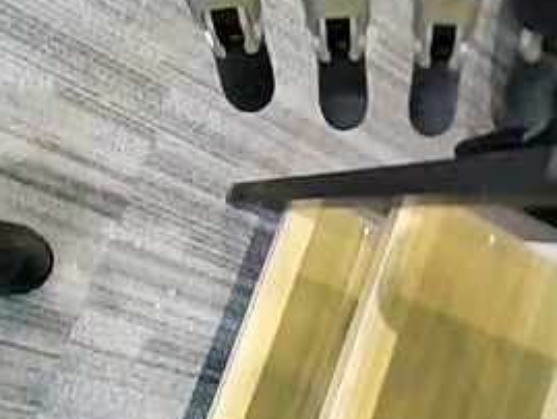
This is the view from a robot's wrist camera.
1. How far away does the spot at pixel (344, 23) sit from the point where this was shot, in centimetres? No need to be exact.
16 cm
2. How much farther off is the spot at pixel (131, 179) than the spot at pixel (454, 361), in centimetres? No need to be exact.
20 cm
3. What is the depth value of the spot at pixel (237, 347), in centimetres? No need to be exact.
61 cm
